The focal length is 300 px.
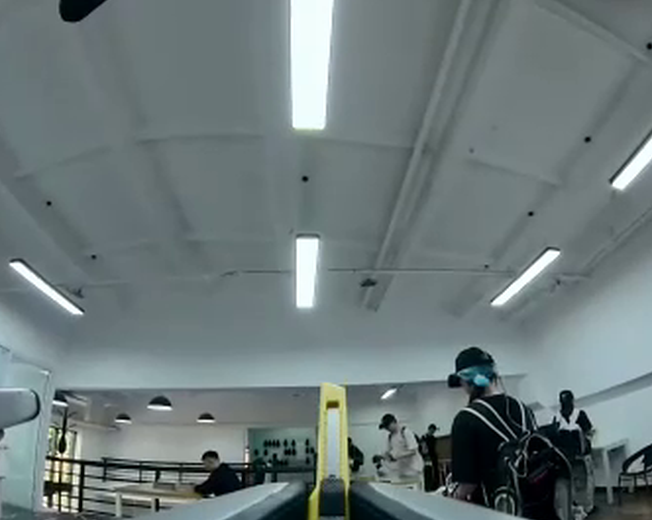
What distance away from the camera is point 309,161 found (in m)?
2.90

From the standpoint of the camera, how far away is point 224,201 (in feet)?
10.60

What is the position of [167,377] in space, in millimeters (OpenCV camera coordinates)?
(-2367, 1645, 3829)

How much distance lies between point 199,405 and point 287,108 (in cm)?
518.3

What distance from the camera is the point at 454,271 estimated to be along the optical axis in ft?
12.56

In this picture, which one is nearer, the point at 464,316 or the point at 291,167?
the point at 291,167

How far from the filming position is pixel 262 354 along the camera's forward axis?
4.18 meters

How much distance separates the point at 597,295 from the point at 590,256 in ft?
1.86

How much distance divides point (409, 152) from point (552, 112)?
1.35m

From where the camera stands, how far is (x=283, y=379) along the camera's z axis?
4002 millimetres

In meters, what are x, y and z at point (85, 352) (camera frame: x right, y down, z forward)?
(-3.977, 1.301, 3.924)

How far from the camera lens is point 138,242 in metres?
3.53

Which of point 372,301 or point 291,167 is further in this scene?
point 372,301

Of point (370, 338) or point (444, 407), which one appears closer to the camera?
point (370, 338)

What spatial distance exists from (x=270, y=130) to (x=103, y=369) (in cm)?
423.0

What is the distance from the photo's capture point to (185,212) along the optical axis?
3.31 meters

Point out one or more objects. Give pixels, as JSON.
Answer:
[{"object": "knife", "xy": [330, 493]}]

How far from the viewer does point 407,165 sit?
9.520ft
